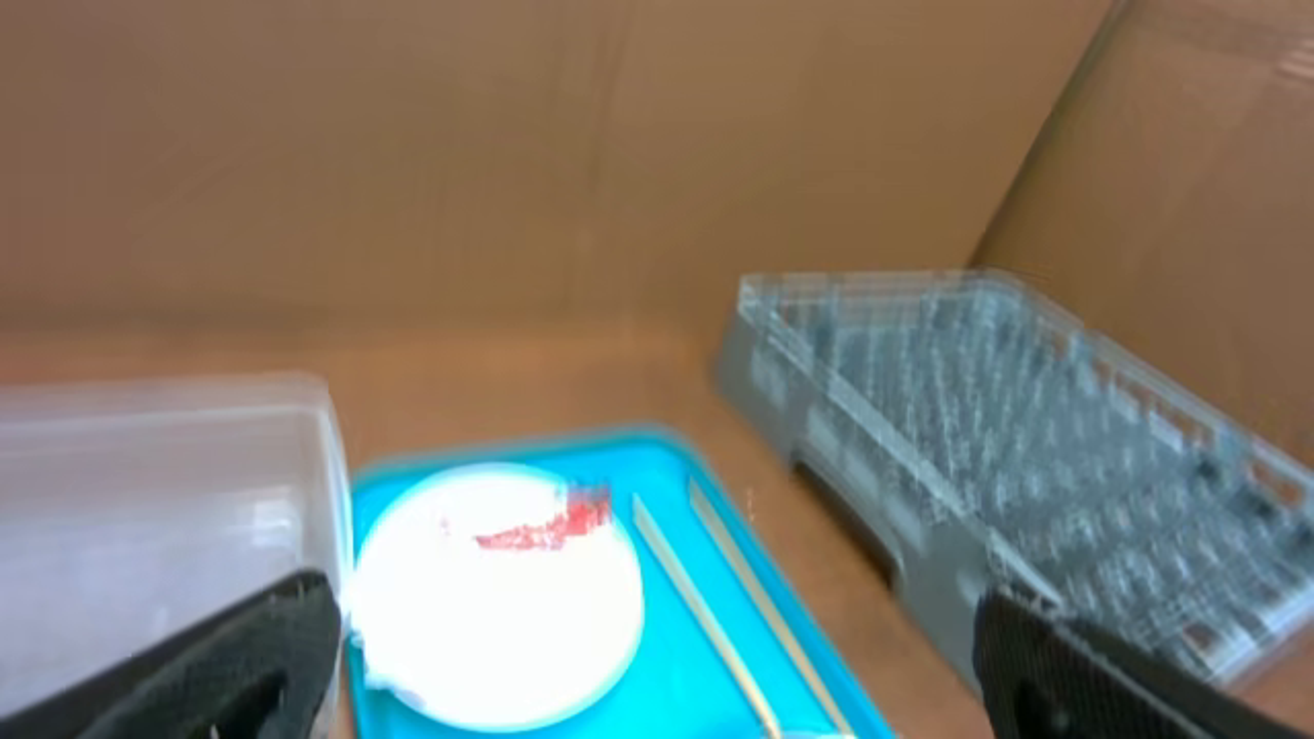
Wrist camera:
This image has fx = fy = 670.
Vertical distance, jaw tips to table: 0.322 metres
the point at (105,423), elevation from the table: 0.101 metres
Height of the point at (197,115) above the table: 0.206 metres
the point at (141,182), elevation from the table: 0.148 metres
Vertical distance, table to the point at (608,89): 0.272 metres
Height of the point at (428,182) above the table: 0.168 metres
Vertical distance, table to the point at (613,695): 0.000 metres
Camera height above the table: 0.400 metres
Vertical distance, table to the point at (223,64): 0.246 metres
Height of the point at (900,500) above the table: 0.075 metres
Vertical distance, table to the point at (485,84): 0.260 metres
